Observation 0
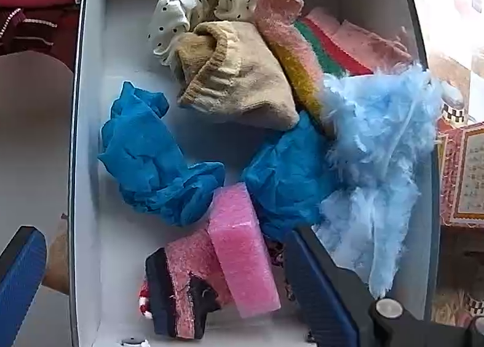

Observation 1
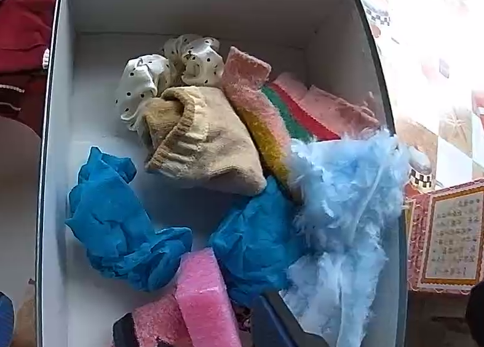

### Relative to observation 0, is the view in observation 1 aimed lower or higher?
higher

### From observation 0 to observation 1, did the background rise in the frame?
no

